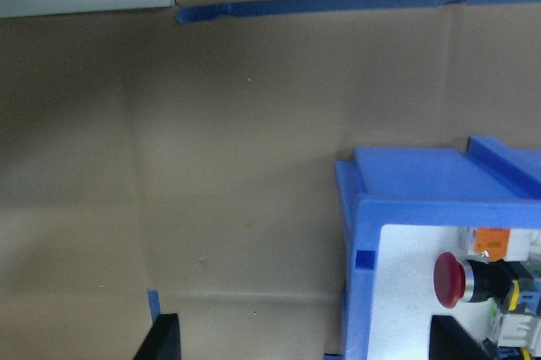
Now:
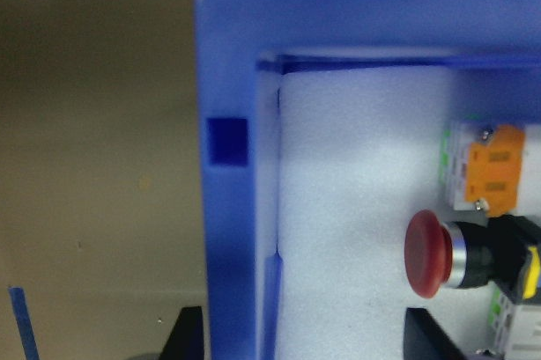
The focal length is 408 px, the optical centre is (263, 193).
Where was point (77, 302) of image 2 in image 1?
[196, 300]
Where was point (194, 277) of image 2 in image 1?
[282, 286]
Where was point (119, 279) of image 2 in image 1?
[228, 286]
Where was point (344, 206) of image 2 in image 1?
[394, 241]
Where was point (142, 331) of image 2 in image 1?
[242, 321]
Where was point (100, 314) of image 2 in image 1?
[213, 309]
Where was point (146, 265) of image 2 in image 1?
[248, 277]
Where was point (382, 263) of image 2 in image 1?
[419, 280]
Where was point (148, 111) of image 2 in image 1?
[257, 175]
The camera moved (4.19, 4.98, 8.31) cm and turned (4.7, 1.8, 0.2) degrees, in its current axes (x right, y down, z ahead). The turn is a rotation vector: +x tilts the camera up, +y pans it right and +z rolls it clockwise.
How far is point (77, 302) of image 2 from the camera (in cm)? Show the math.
Same point in image 1: (196, 300)
Lens distortion: small
Corrected for the turn = (196, 300) rotated by (-4.7, -1.8, -0.2) degrees = (181, 338)
Parallax in x = 181 - 77 = 104 px
Pixels from centre = 181 - 263 = -82 px
Depth = (focal length × move right - pixels from centre × move ahead) / parallax = (408 × 4.19 - (-82) × 8.31) / 104 = (1709.52 - (-681.42)) / 104 = 2390.94 / 104 = 23.0 cm
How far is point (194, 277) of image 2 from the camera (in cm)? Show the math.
Same point in image 1: (282, 286)
Lens distortion: small
Corrected for the turn = (282, 286) rotated by (-4.7, -1.8, -0.2) degrees = (270, 322)
Parallax in x = 270 - 194 = 76 px
Pixels from centre = 270 - 263 = 7 px
Depth = (focal length × move right - pixels from centre × move ahead) / parallax = (408 × 4.19 - 7 × 8.31) / 76 = (1709.52 - 58.17) / 76 = 1651.35 / 76 = 21.7 cm
